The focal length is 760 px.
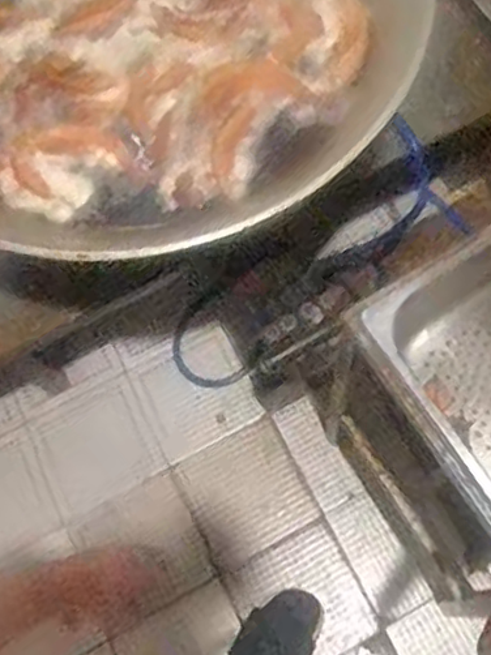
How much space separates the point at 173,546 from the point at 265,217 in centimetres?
79.6

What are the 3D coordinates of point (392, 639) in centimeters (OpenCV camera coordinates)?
(24.8, 51.7, 131.4)

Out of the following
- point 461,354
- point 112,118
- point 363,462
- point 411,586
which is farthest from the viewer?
point 411,586

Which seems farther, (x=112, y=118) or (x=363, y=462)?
(x=363, y=462)

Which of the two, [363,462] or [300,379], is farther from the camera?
[300,379]

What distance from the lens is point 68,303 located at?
1.199m

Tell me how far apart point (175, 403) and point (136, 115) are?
662mm

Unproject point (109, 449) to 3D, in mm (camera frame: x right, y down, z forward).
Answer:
(-255, 225, 1487)

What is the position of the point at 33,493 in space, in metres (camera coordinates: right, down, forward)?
(-0.399, 0.309, 1.507)

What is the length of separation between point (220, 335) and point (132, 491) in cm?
33.2

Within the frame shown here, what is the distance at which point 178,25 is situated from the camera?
40.70 inches

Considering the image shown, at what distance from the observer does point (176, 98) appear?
0.979m

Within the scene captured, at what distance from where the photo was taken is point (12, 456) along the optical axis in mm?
1513

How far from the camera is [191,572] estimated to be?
1.402 metres

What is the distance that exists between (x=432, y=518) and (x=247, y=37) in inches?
29.60

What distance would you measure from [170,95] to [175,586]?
86.0cm

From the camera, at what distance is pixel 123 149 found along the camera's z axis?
96.5 cm

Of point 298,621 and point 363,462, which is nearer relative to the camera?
point 363,462

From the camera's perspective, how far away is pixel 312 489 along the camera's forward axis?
1.403 metres

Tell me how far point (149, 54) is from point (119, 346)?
0.674 m

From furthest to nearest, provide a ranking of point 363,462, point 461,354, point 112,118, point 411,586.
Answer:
point 411,586 > point 363,462 > point 112,118 > point 461,354

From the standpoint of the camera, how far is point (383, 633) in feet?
4.329

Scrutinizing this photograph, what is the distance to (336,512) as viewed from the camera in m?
1.390
